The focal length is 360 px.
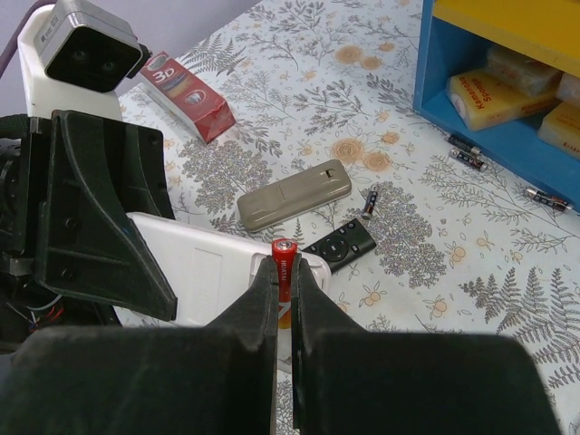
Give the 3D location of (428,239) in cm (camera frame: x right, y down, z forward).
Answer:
(14.3, 1.9, 36.7)

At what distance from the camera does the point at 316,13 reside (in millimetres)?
596

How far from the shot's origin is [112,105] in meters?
0.23

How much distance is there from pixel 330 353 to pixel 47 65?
22.9 cm

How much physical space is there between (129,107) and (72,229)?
0.46 meters

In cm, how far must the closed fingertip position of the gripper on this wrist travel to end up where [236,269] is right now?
2.9

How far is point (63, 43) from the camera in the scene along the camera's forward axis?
7.29 inches

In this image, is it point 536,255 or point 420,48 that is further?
point 420,48

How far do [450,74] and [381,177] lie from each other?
0.15m

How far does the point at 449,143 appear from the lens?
416 mm

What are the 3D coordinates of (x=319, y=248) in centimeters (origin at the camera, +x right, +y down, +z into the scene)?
(3.1, 2.9, 37.5)

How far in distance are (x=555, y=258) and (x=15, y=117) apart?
1.438 feet

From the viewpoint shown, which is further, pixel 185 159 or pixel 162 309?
pixel 185 159

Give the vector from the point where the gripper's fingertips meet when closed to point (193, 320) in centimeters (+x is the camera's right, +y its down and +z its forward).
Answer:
(-4.8, 3.1, 3.1)

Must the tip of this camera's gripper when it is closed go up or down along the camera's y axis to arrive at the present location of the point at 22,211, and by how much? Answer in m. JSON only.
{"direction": "up", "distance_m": 0.025}

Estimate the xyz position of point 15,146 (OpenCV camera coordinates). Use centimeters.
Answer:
(-18.7, -5.1, 24.0)

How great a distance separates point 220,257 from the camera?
170 mm

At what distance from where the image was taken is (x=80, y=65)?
0.20 meters

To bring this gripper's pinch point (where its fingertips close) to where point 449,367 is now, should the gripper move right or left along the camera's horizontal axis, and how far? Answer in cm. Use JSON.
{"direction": "right", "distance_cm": 1.6}

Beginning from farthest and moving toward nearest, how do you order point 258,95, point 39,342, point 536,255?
point 258,95 → point 536,255 → point 39,342

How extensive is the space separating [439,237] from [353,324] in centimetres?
31.6

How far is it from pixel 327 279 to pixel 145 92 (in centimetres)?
56.6

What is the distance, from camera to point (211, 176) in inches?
18.65

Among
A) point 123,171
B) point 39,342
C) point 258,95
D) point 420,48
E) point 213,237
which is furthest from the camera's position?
point 258,95

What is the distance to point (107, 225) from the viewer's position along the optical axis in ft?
0.62

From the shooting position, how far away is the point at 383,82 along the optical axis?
1.592ft

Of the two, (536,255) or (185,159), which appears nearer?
(536,255)
